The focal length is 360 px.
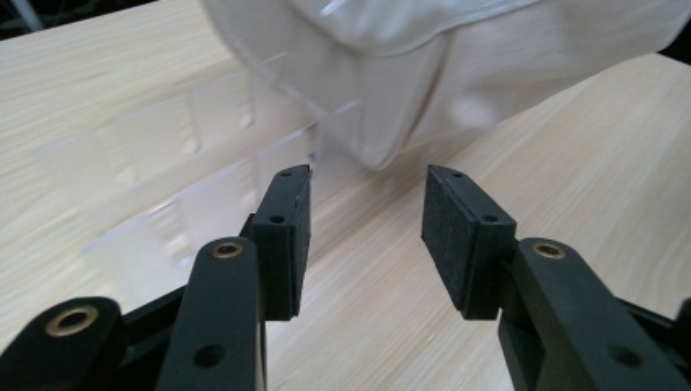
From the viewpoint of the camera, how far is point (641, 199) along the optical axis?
247 millimetres

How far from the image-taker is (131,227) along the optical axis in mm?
137

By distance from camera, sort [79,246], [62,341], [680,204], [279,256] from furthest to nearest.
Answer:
[680,204]
[79,246]
[279,256]
[62,341]

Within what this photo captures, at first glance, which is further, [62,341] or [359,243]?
[359,243]

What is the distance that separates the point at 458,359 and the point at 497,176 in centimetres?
13.5

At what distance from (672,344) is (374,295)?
5.62 inches

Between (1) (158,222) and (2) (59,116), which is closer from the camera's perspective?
(1) (158,222)

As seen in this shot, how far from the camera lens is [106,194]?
19.2cm

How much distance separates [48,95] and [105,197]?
17.0 centimetres

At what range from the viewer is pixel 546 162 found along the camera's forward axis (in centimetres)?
26.7

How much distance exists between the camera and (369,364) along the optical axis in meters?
0.173

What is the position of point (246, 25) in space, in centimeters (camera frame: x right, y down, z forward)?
(-5.9, -10.1, 20.9)

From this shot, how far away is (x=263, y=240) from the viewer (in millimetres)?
81

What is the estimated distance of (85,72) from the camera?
31.0cm

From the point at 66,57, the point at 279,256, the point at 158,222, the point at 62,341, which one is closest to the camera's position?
the point at 62,341

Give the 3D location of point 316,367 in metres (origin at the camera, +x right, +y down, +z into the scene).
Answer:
(-0.014, 0.083, 0.171)

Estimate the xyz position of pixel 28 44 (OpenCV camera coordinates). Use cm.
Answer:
(-29.9, -14.3, 33.2)

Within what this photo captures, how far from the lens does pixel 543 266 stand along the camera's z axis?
0.227 feet

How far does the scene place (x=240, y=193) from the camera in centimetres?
16.9

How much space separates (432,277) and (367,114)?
0.100 meters

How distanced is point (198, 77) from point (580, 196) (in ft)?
1.057

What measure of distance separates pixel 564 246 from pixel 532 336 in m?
0.020

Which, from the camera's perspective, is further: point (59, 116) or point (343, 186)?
point (59, 116)
